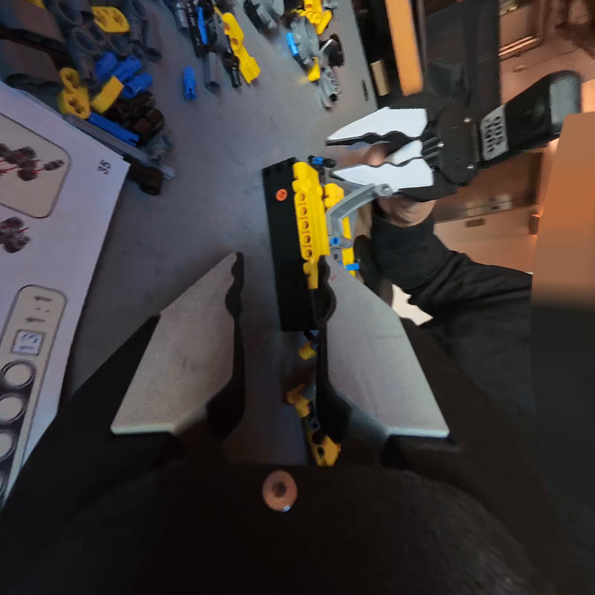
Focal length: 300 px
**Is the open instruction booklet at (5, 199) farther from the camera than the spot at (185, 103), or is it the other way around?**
The spot at (185, 103)

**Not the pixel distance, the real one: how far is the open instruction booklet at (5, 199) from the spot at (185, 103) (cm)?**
Approx. 9.2 centimeters

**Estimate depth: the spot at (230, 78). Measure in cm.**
Approx. 16.5 centimeters

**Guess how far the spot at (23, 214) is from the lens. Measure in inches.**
Approx. 3.0 inches

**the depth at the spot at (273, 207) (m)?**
Approx. 0.182 meters

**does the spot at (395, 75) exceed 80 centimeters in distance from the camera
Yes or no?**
No

